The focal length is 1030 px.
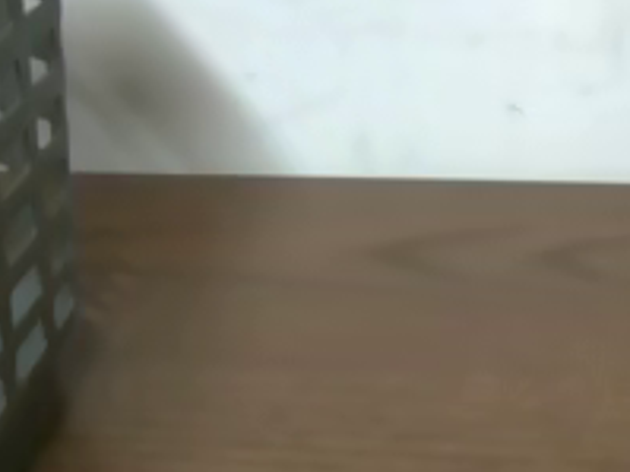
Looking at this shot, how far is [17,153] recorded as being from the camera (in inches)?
15.09

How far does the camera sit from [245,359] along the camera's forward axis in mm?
449

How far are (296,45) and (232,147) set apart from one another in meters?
0.074

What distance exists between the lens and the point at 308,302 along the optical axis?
0.492 metres

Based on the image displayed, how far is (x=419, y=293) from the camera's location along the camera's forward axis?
493mm

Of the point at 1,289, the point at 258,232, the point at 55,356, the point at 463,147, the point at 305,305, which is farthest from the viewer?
the point at 463,147

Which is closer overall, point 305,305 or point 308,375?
point 308,375

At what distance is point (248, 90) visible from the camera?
61.6 cm

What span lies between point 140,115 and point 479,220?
0.696 ft

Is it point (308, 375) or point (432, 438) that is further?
point (308, 375)

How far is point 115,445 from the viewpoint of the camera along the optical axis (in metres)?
0.400

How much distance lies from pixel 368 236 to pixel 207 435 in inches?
7.24

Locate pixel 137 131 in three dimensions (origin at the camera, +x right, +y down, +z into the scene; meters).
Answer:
(-0.102, -0.060, 0.637)

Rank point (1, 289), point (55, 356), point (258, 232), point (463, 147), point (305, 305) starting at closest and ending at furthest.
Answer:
1. point (1, 289)
2. point (55, 356)
3. point (305, 305)
4. point (258, 232)
5. point (463, 147)

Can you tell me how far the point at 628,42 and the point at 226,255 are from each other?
0.824 ft

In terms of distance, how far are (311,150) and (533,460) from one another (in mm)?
297

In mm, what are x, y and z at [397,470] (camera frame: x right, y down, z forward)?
(31, 87, 374)

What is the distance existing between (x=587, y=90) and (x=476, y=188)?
0.085 m

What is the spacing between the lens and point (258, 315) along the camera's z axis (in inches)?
19.00

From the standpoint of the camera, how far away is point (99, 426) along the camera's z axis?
41.1 cm

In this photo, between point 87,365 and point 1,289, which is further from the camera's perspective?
point 87,365

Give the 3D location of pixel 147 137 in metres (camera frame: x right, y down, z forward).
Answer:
(-0.097, -0.057, 0.639)

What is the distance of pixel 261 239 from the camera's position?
21.88 inches
